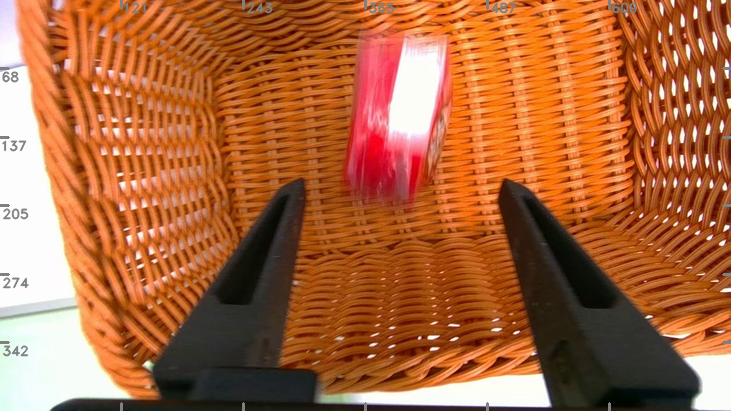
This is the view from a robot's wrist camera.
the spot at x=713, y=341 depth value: 12.4 cm
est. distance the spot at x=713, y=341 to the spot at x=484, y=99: 14.4 cm
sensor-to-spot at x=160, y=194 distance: 18.8 cm
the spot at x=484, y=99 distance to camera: 20.7 cm
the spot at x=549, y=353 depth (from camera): 8.7 cm
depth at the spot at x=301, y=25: 20.4 cm
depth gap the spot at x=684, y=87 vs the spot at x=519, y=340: 3.6 cm
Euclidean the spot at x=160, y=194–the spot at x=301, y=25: 11.8 cm
